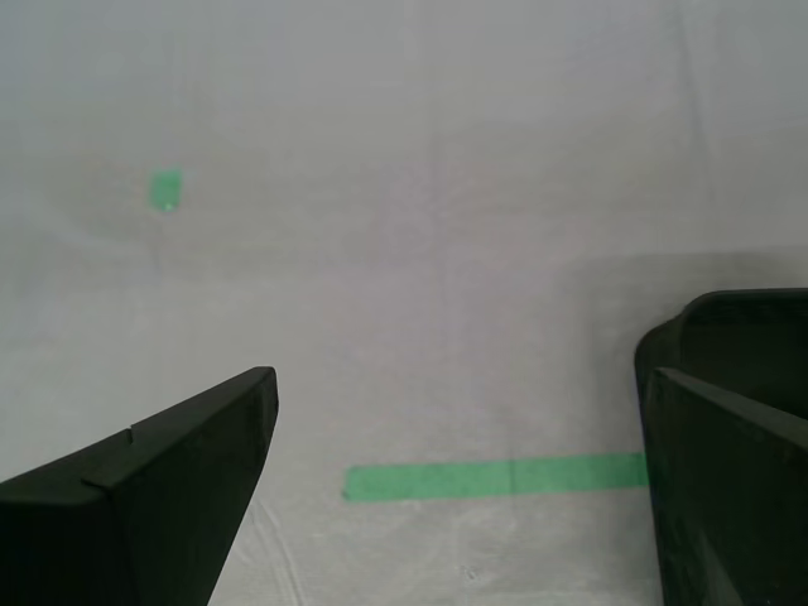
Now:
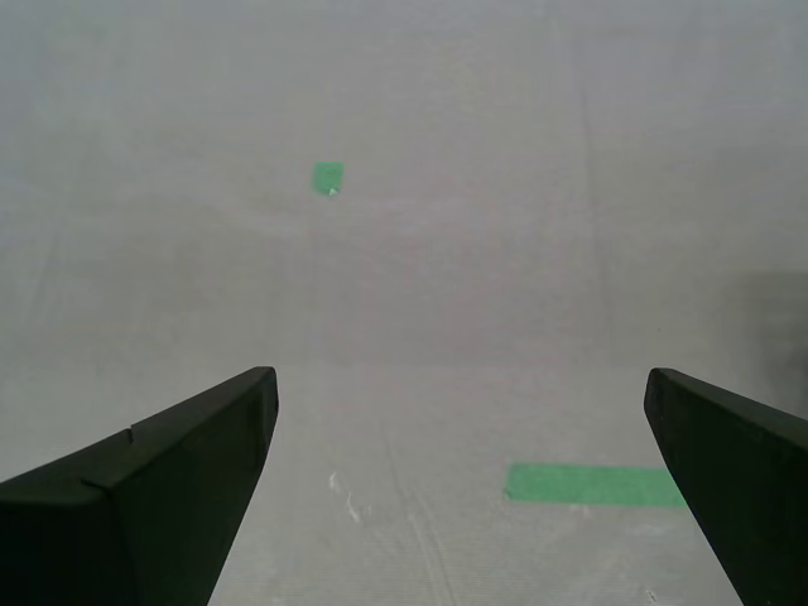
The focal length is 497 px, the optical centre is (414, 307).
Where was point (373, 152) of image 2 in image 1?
[211, 156]
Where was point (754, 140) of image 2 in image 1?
[604, 115]
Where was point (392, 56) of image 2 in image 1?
[228, 39]
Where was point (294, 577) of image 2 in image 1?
hidden
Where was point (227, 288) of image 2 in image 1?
[73, 318]
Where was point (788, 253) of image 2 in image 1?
[625, 237]
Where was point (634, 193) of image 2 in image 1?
[478, 184]
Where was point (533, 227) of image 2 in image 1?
[374, 229]
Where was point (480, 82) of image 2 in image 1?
[323, 65]
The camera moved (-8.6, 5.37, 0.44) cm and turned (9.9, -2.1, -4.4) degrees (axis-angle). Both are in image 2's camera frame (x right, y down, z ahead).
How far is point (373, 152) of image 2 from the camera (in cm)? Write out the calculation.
In image 1: (211, 156)
Lens distortion: small
Without the rotation = (211, 156) rotated by (-9.9, 2.1, 4.4) degrees = (248, 234)
Disparity in x = 248 − 373 = -125 px
Pixels from centre = 248 − 414 = -166 px
Depth = (focal length × move right − pixels from centre × move ahead) / disparity = (497 × (-8.6) − (-166) × 0.44) / (-125) = (-4274.2 − (-73.04)) / (-125) = -4201.16 / (-125) = 33.6 cm
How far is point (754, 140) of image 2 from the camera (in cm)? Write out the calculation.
In image 1: (604, 115)
Lens distortion: small
Without the rotation = (604, 115) rotated by (-9.9, 2.1, 4.4) degrees = (626, 221)
Disparity in x = 626 − 754 = -128 px
Pixels from centre = 626 − 414 = 212 px
Depth = (focal length × move right − pixels from centre × move ahead) / disparity = (497 × (-8.6) − 212 × 0.44) / (-128) = (-4274.2 − 93.28) / (-128) = -4367.48 / (-128) = 34.1 cm
